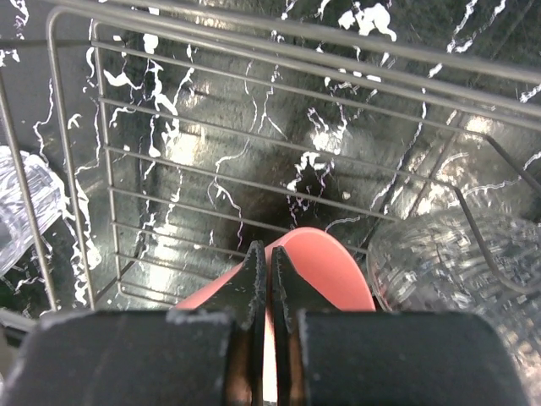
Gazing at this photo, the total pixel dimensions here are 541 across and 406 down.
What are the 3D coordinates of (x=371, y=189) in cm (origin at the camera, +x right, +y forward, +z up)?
(6.4, 21.8, 1.1)

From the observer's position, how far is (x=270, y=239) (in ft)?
0.831

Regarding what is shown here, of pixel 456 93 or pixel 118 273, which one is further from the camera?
pixel 118 273

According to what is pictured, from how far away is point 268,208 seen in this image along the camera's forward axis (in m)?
0.238

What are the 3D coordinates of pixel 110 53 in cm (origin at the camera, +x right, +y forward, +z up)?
(-9.8, 19.6, 9.1)

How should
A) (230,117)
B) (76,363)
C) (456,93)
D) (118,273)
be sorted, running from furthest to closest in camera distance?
(118,273), (230,117), (456,93), (76,363)

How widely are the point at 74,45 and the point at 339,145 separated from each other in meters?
0.170

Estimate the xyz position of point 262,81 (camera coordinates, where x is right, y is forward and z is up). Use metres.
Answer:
(-0.007, 0.189, 0.072)

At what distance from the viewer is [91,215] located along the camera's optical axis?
0.269m

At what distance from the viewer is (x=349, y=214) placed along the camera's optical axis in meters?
0.230

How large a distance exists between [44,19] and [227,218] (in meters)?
0.165

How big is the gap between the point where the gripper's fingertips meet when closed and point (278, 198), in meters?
0.087

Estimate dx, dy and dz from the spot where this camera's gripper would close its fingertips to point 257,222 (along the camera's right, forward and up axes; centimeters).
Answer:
(-1.0, 9.7, 0.8)

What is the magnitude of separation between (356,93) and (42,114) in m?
0.209

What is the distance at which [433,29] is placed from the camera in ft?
0.540

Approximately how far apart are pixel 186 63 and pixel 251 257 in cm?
13.1

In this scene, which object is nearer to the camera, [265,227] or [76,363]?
[76,363]

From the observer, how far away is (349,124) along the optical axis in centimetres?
19.7

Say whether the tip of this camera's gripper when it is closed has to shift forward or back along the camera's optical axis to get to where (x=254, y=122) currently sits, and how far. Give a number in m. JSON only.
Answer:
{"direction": "forward", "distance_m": 0.056}

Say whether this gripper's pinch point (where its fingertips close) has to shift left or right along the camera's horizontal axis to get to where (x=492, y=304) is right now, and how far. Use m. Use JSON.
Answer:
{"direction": "right", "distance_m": 0.085}

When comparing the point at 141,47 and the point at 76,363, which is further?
the point at 141,47

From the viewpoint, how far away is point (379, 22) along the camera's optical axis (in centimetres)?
16.7

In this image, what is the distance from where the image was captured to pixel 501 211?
211 millimetres

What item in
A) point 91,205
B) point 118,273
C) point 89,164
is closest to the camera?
point 89,164

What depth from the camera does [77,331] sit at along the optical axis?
0.032 m

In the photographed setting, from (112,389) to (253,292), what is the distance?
6.2cm

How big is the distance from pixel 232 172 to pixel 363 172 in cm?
8.7
